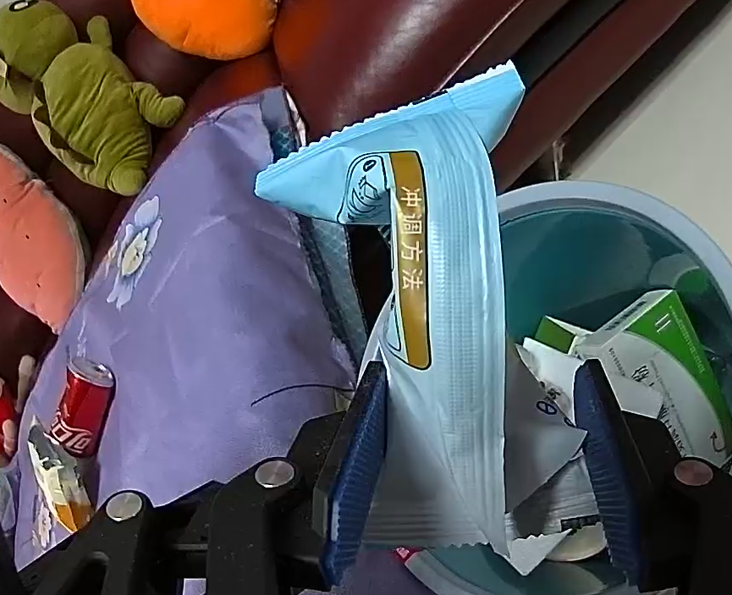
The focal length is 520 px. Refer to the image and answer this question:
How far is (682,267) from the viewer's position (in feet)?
0.877

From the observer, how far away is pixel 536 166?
742 millimetres

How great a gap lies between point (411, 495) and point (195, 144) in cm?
53.9

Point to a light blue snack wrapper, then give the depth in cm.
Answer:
[444,293], 8.6 cm

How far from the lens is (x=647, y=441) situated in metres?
0.078

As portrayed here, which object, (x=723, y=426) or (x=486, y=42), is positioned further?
(x=486, y=42)

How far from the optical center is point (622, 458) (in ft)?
0.246

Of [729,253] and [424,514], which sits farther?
[729,253]

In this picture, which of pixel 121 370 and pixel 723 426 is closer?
pixel 723 426

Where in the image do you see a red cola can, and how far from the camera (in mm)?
(86,409), 470 mm

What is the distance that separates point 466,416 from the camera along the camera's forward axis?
92 mm

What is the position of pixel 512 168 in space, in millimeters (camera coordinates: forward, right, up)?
(677, 198, 176)

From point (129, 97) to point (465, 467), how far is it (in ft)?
3.223

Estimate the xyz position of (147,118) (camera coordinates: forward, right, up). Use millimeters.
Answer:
(883, -427, 318)

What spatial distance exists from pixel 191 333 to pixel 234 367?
0.075 m

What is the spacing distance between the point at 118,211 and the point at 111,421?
672mm

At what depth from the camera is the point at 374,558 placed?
25.7 cm

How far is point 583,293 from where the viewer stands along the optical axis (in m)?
0.350

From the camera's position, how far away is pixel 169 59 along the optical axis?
91.6cm
